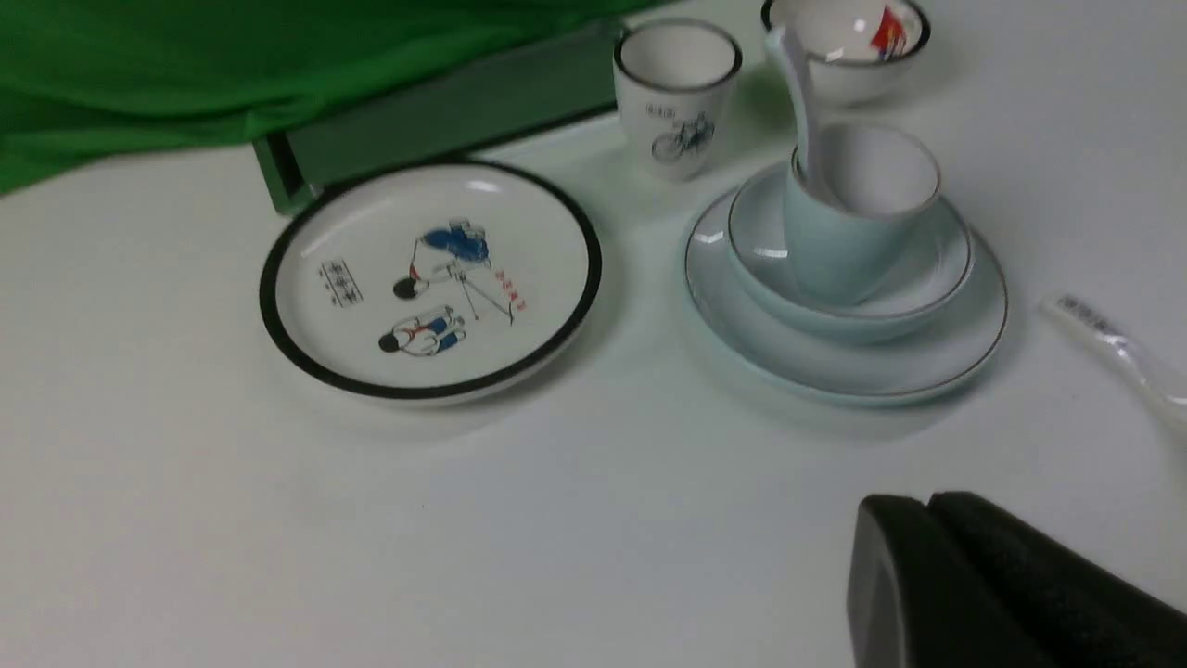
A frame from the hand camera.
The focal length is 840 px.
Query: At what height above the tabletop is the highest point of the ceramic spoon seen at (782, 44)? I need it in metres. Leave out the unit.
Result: 0.146
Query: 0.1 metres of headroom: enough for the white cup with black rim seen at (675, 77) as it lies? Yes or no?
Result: yes
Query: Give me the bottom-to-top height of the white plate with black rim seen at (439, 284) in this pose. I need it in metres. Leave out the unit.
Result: 0.024
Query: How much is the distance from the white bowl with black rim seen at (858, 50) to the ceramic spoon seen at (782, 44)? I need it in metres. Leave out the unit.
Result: 0.240
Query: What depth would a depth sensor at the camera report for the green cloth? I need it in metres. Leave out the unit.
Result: 0.541
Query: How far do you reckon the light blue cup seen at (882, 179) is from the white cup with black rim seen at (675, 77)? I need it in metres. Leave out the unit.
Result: 0.151
